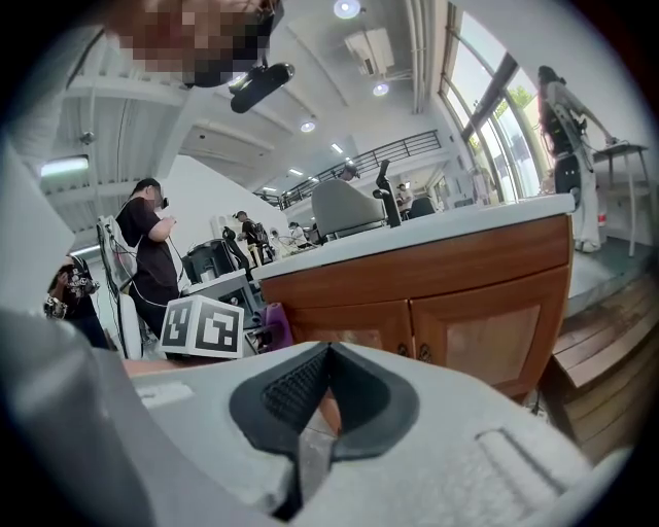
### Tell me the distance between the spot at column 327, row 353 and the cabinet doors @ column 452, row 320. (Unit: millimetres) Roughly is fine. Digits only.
194

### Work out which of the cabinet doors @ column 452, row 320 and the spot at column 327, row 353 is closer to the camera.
spot at column 327, row 353

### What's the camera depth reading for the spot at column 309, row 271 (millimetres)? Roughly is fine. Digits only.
255

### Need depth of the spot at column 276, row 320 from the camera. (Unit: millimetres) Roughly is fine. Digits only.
278

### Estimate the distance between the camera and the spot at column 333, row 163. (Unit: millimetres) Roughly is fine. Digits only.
6080

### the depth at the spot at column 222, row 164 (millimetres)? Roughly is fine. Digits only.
4561

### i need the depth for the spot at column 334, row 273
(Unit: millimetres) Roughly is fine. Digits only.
237

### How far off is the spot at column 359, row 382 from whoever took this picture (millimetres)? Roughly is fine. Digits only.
73

